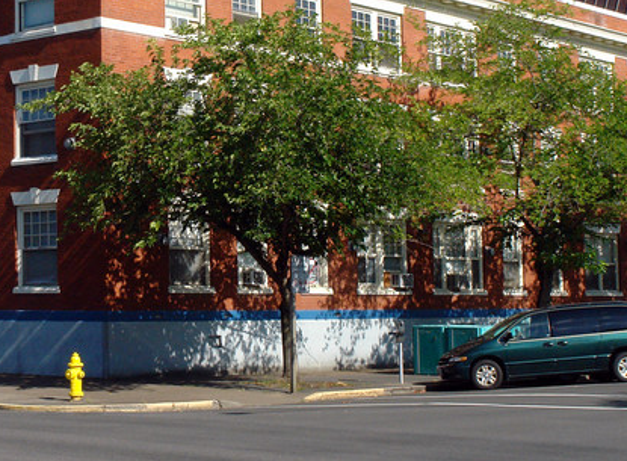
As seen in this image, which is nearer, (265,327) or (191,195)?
(191,195)

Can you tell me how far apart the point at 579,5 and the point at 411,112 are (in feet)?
50.6

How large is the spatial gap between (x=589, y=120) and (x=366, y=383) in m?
11.0

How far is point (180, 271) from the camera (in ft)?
107

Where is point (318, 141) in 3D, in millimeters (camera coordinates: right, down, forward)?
(85, -1725, 27167)

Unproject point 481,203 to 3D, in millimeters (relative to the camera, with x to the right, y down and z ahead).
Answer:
(4280, -715, 36500)

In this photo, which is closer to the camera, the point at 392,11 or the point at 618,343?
the point at 618,343

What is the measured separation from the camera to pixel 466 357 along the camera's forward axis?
30.8 meters

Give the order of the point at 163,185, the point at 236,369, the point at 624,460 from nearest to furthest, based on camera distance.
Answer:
the point at 624,460
the point at 163,185
the point at 236,369

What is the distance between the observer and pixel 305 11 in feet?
119

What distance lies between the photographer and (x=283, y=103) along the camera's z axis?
27017mm

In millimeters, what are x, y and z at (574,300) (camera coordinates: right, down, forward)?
(8416, 2212, 46521)

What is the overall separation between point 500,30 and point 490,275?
8.43 m

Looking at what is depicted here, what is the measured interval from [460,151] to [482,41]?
11.2 feet

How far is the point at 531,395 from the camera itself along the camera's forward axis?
27.7 meters

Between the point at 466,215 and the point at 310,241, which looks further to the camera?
the point at 466,215

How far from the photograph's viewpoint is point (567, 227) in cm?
3790

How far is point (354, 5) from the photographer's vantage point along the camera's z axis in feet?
124

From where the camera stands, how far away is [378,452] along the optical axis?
17.5 metres

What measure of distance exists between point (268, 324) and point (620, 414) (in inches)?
513

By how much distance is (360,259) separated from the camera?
3779 cm

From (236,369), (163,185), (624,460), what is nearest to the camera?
(624,460)

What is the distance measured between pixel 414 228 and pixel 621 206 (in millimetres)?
5614
